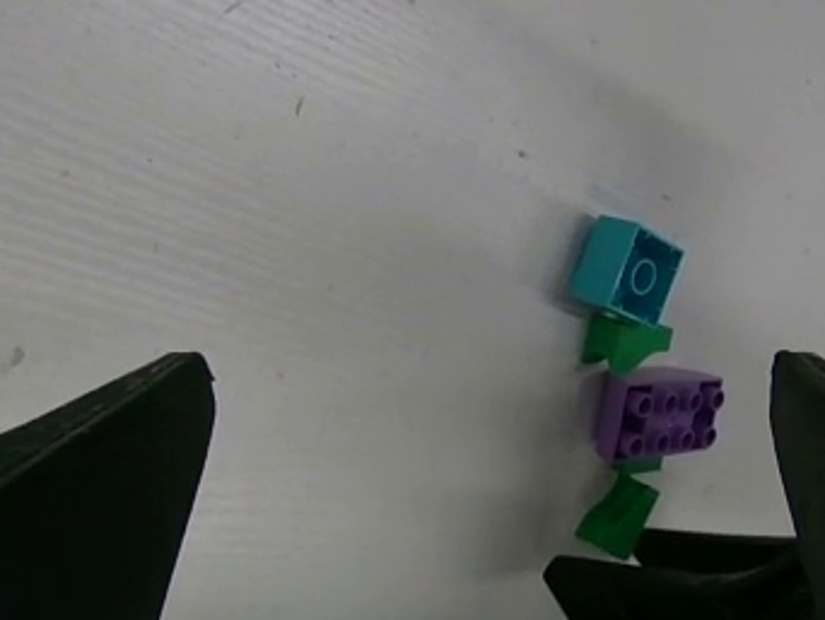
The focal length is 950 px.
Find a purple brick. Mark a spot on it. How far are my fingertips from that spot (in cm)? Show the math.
Where the fingertips would meet: at (483, 372), depth ≈ 14.9 cm
Purple brick: at (654, 411), depth ≈ 36.7 cm
Forward = object depth − fingertip depth = 36.7 − 14.9 = 21.8 cm
Right of the fingertips ≈ 5.8 cm
Down from the fingertips ≈ 3.9 cm
Straight-line distance = √(forward² + right² + down²) = √(21.8² + 5.8² + 3.9²) = 22.9 cm
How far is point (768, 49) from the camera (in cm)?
40.0
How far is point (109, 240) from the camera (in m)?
0.231
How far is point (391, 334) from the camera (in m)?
0.296
